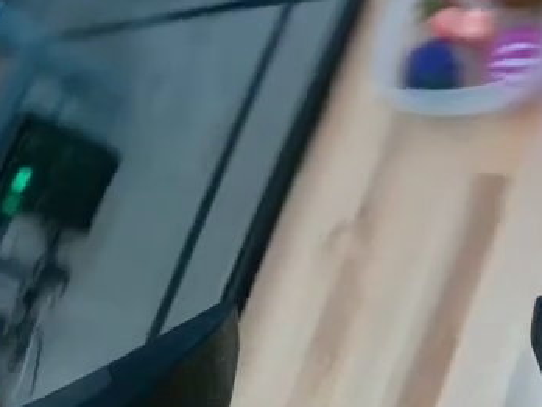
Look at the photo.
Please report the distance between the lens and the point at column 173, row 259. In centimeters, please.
The camera is 216.3 centimeters from the point at column 173, row 259.
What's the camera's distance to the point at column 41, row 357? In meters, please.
2.683 meters, roughly.
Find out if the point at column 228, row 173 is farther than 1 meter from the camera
yes
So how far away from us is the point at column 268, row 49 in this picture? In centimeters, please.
It's 223.5 centimeters away.
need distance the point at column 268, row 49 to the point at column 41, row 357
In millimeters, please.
Looks like 1909 millimeters.
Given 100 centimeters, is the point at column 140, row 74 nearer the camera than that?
no
